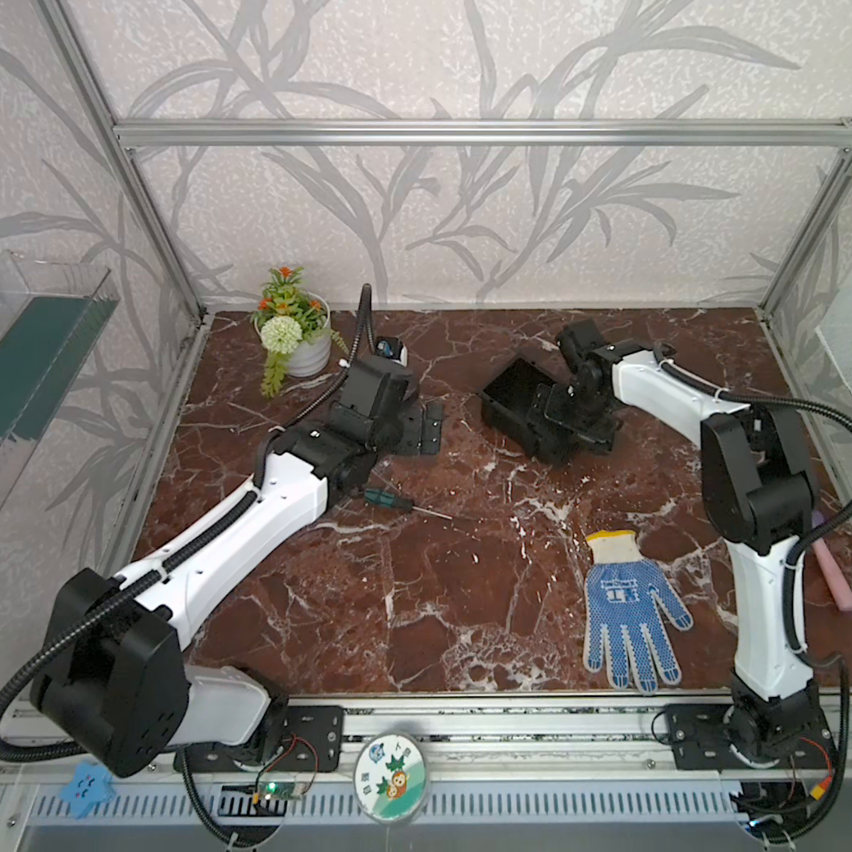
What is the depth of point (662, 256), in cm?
120.0
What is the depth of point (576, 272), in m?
1.224
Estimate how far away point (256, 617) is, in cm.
85.3
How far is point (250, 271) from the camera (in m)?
1.205
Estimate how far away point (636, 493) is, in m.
0.976
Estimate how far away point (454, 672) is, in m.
0.807
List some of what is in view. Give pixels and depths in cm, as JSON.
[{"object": "green handled screwdriver", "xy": [382, 496], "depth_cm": 94.3}, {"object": "blue dotted work glove", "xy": [627, 596], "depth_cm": 86.3}]
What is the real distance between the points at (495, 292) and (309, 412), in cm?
68.8
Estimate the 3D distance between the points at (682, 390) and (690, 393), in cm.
1.2
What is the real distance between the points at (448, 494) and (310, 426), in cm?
41.7
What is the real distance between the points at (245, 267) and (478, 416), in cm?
55.5
